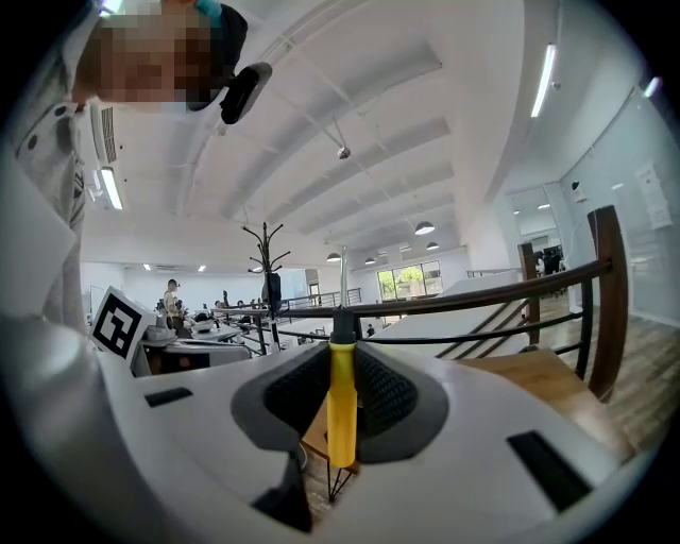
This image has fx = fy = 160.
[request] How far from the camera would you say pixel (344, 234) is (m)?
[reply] 6.327 meters
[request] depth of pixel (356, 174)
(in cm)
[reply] 347.1 centimeters
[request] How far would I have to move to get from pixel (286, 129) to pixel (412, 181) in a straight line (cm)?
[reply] 336.4 centimeters
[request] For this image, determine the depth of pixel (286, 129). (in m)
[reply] 2.142 meters
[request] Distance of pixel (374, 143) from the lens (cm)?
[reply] 269.8 centimeters
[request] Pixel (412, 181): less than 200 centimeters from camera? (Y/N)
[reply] N
